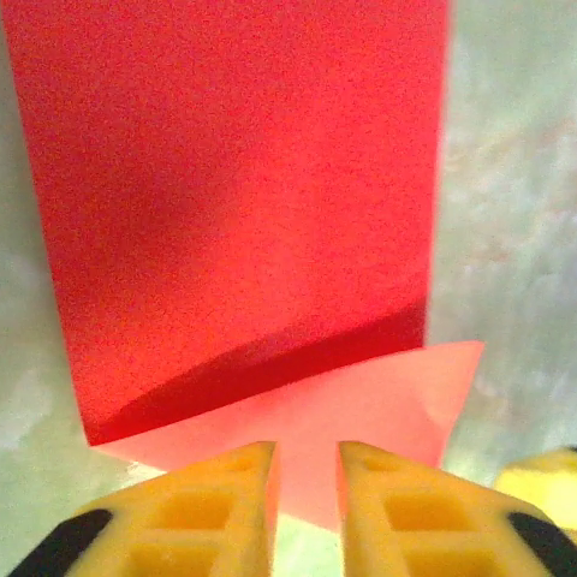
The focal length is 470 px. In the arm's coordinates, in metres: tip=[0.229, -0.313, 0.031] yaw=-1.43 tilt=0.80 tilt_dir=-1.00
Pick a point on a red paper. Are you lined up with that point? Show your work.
Red paper: pixel (396, 403)
Where the gripper would land if it went straight down: (247, 402)
Error right in the image ~ 0.058 m
Error up in the image ~ -0.018 m
Image right, in the arm's axes = (cos(yaw), sin(yaw)) = (cos(-1.43), sin(-1.43)) = (0.140, -0.990)
Image up, in the arm's axes = (-sin(yaw), cos(yaw)) = (0.990, 0.140)
Move = error right * image right + error up * image up = 0.058 * (0.140, -0.990) + (-0.018) * (0.990, 0.140) = (-0.010, -0.060) m
New position = tip + move = (0.229, -0.313) + (-0.010, -0.060) = (0.219, -0.373) m
Length of the move = sqrt((-0.010)**2 + (-0.060)**2) = 0.061 m
Lined up (within 0.02 m)? 0.061 >= 0.02, so no
